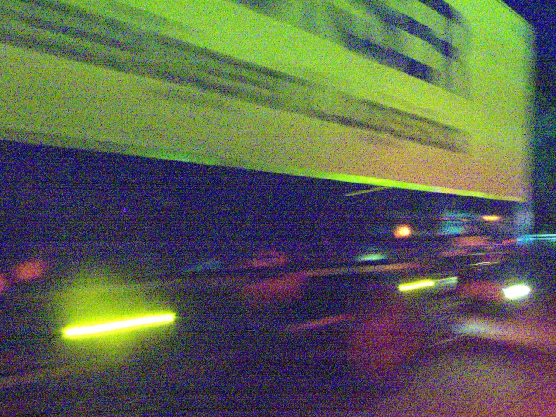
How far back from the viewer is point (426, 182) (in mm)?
3897

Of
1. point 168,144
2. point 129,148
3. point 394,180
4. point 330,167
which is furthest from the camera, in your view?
point 394,180

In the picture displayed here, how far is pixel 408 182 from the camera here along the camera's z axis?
11.8 ft

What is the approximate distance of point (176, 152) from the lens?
2.24m

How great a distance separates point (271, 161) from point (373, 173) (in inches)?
39.9

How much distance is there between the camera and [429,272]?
4870 mm

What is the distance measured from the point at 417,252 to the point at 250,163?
2493 millimetres

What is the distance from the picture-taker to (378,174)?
337cm

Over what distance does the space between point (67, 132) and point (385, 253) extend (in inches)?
114

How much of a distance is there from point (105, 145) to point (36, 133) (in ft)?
0.99

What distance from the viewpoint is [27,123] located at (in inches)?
71.2

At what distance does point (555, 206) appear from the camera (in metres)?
41.8

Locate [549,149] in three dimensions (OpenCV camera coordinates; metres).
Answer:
(30.35, -6.39, 49.02)

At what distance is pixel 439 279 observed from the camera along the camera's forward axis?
508 centimetres

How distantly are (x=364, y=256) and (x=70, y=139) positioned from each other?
256 centimetres

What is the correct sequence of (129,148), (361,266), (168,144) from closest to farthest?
(129,148) → (168,144) → (361,266)

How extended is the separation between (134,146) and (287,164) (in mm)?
969

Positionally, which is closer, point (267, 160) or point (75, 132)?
point (75, 132)

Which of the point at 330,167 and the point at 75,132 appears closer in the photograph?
the point at 75,132

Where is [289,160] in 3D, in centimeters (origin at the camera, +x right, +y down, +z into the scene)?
(7, -29, 274)

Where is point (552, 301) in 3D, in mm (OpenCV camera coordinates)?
(5310, 1747, 8383)

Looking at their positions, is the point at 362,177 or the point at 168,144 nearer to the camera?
the point at 168,144

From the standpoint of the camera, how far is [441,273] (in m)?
5.10
